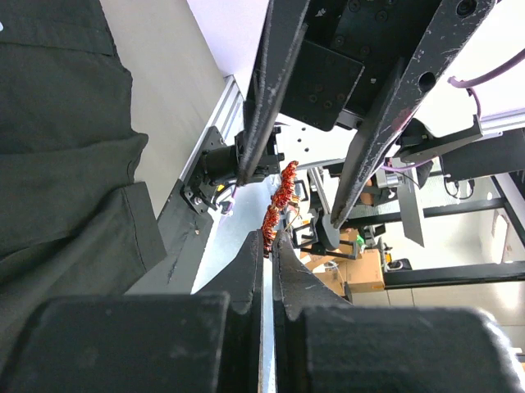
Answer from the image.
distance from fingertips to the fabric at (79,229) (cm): 27
